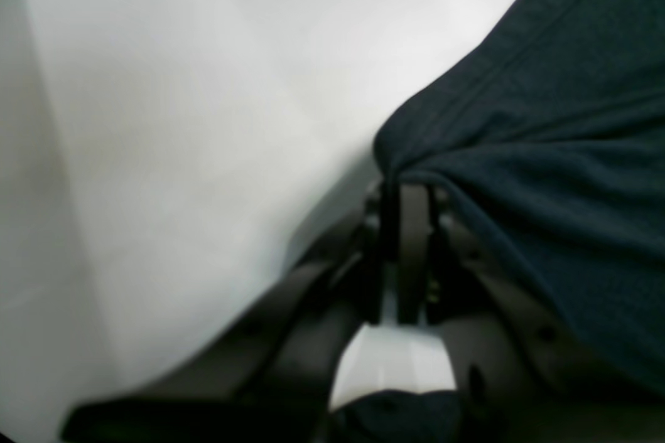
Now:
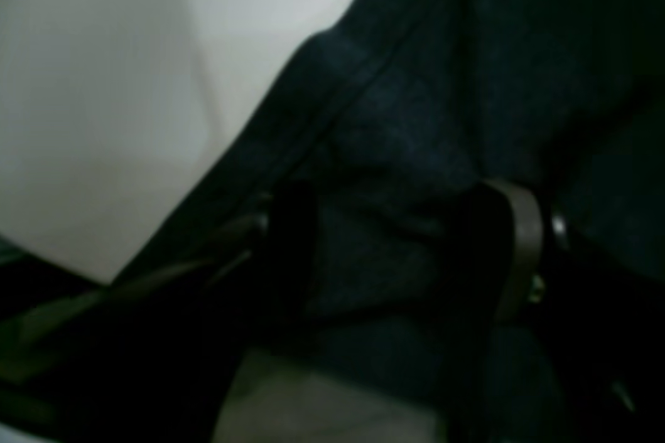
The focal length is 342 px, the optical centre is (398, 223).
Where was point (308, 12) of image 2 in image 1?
[200, 249]
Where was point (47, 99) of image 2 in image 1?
out of view
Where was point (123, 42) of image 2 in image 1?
[32, 266]
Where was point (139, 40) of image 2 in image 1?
[49, 265]
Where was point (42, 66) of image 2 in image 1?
out of view
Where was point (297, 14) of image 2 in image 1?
[191, 250]
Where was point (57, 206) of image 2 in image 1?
out of view
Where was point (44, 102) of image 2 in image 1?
out of view
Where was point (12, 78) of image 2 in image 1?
out of view
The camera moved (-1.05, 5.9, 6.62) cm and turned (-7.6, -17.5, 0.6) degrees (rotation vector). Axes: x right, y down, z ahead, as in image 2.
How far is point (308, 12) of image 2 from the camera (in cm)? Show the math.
Match in image 1: (200, 249)
Lens distortion: small
Without the rotation = (200, 249) rotated by (7.6, 17.5, -0.6) degrees = (322, 204)
Shift in y = 204 - 12 = 192 px
Pixels from centre = 204 - 223 = -19 px
Depth = (focal length * move down - pixels from centre * move ahead) / shift = (342 * 5.9 - (-19) * 6.62) / 192 = (2017.8 - (-125.78)) / 192 = 2143.58 / 192 = 11.2 cm
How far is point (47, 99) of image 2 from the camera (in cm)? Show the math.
Match in image 1: out of view, so can't triangulate
Depth by eye ≈ 11.6 cm
